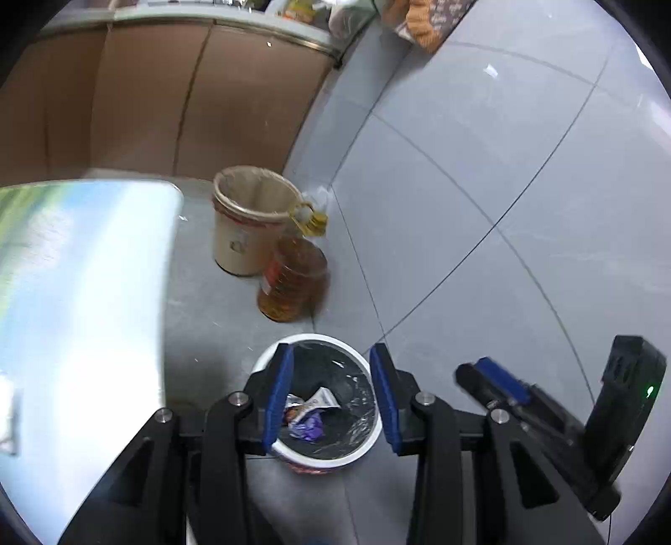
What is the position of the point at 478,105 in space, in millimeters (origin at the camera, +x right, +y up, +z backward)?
(261, 314, -323)

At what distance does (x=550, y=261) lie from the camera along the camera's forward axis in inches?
8.93

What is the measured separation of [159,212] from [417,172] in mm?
461

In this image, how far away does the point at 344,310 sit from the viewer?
26.13 inches

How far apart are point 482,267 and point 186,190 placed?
109.7cm

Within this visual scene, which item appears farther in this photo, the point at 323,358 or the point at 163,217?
the point at 323,358

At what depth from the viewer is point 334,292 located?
0.734 meters

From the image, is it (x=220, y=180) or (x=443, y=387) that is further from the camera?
(x=220, y=180)

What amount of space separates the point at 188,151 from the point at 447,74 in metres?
0.917

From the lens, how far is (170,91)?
0.584 m

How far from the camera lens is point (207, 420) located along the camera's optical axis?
0.214 feet

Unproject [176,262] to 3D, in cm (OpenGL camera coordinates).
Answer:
(-51.1, 6.4, -73.3)

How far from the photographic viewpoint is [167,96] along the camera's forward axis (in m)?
0.596

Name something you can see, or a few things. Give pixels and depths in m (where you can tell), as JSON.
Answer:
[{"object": "beige lined bin", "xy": [248, 227], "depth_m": 0.649}, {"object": "black liner", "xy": [347, 427], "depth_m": 0.451}, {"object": "purple wrapper", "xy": [308, 428], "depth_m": 0.483}, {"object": "table", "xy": [76, 302]}, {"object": "oil jug", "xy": [294, 277], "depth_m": 0.645}]

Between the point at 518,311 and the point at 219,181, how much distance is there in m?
0.753

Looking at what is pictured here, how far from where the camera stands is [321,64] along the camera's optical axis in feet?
2.128

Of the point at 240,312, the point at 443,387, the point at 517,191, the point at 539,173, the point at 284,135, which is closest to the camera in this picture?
the point at 539,173

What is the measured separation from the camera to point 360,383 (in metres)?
0.485
